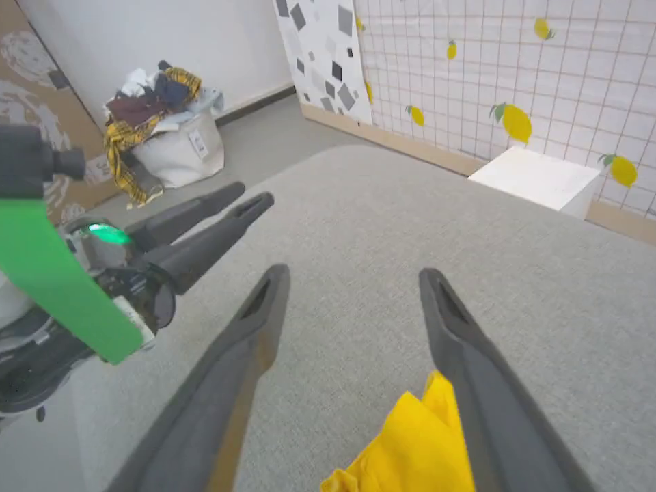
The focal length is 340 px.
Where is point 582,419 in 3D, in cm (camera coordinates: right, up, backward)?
(15.6, -10.7, -19.6)

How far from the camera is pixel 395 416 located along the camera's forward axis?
21.7 cm

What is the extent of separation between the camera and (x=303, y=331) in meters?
0.296

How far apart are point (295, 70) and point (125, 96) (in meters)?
0.742

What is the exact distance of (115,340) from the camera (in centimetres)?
17.4

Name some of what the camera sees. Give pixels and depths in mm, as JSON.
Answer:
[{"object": "white laundry bag", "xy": [174, 160], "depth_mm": 1521}]

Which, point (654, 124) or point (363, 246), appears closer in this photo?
point (363, 246)

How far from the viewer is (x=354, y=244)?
1.207 feet

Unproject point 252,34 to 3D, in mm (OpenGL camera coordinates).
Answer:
(-407, 1148, -1824)

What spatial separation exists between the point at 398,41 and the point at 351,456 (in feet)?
3.684

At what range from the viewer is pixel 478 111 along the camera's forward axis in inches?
36.00

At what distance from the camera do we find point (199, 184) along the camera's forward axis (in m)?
1.561

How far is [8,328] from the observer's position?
16.9 centimetres

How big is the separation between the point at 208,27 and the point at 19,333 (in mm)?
1975

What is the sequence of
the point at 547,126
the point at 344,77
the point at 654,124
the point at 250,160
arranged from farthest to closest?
the point at 250,160 > the point at 344,77 > the point at 547,126 > the point at 654,124

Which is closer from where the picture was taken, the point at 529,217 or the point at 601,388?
the point at 601,388

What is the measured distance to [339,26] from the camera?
3.889 feet

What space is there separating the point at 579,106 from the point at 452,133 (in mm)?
374
